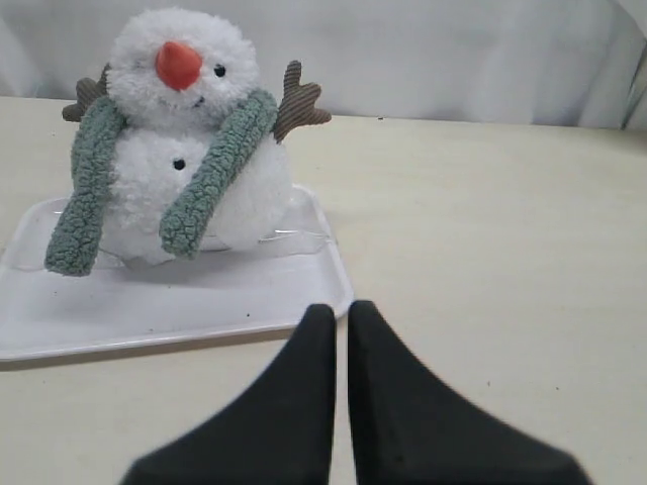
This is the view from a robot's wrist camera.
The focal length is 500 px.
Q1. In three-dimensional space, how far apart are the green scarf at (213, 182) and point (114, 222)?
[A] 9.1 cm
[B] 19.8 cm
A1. [A]

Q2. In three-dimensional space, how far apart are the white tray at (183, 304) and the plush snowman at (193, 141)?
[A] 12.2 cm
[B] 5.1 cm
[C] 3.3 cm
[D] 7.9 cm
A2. [A]

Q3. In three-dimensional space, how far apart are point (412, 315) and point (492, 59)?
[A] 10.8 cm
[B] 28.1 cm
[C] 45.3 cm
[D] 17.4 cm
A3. [C]

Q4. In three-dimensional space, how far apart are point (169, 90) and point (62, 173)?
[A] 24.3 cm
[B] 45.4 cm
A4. [A]

